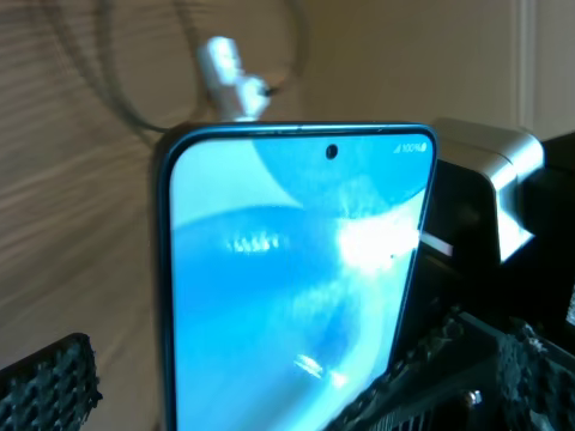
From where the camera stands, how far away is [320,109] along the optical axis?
88.2 cm

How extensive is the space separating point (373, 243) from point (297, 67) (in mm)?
825

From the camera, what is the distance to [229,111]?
53.8cm

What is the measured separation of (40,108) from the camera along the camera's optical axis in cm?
30.8

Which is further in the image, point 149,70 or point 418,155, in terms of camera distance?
point 149,70

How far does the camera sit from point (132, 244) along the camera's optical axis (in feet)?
1.27

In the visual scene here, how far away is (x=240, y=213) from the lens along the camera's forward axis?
0.244 ft

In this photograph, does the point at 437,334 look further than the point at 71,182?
No

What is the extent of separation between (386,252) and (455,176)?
0.04m

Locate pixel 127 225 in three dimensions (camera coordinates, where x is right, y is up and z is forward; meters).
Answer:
(-0.158, -0.010, 0.384)

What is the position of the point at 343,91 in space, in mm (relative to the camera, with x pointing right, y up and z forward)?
(121, 270, 848)

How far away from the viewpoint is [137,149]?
1.321ft

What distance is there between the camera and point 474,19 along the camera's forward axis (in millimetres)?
716

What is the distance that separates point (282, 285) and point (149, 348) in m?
0.36

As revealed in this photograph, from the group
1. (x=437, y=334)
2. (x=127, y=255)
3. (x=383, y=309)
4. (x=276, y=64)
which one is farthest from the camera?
(x=276, y=64)

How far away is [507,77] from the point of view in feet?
2.43

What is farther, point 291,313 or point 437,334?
point 437,334

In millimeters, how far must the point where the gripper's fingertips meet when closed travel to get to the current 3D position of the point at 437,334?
67

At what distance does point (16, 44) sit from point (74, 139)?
0.263 feet

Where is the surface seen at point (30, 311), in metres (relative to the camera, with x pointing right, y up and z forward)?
(-0.194, -0.073, 0.290)

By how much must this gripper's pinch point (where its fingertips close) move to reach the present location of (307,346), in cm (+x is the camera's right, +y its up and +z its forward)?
(0.7, 0.0, 0.6)

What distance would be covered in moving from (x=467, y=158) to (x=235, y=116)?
1.481 ft

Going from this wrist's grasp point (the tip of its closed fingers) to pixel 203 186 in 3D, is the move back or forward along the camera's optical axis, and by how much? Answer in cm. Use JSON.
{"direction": "back", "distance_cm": 2.7}

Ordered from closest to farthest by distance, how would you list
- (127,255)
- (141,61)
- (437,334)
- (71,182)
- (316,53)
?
(437,334) → (71,182) → (127,255) → (141,61) → (316,53)

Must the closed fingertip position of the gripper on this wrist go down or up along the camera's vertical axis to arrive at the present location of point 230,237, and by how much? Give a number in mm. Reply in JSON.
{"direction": "up", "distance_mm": 30}

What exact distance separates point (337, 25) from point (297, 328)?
0.82 metres

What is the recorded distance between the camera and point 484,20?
28.04 inches
